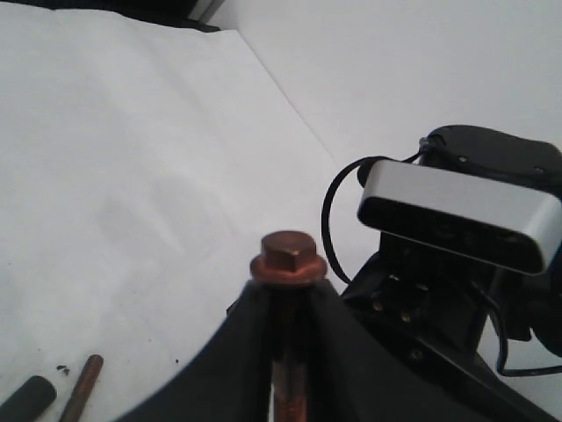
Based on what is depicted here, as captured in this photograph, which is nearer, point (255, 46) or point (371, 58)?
point (371, 58)

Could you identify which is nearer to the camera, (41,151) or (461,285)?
(461,285)

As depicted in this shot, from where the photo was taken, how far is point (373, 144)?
0.73 m

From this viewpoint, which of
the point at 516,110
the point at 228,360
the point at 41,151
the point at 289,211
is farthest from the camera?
the point at 516,110

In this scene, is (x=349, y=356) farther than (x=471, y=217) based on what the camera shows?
No

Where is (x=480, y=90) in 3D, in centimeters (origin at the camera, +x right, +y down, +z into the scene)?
(29.2, -14.8, 64.0)

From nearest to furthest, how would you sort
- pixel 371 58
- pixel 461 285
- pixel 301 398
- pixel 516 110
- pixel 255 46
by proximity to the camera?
pixel 301 398
pixel 461 285
pixel 516 110
pixel 371 58
pixel 255 46

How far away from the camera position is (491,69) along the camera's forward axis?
629mm

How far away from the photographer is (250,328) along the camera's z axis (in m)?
0.09

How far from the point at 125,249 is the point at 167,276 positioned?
4.0 cm

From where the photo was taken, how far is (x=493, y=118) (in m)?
0.64

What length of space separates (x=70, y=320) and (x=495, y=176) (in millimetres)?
257

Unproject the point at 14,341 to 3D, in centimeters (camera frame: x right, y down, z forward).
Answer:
(-15.0, 8.4, 24.6)

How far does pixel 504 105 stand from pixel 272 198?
36.9 centimetres

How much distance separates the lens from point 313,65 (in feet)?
2.44

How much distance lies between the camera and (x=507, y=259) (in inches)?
6.40

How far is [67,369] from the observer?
25.7cm

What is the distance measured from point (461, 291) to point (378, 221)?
0.06 metres

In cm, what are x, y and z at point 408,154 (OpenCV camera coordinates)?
(20.7, -6.2, 70.7)

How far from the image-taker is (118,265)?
1.068ft

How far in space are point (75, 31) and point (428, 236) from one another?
43.8 centimetres

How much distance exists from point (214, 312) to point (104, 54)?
302 millimetres

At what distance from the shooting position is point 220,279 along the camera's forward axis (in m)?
0.39
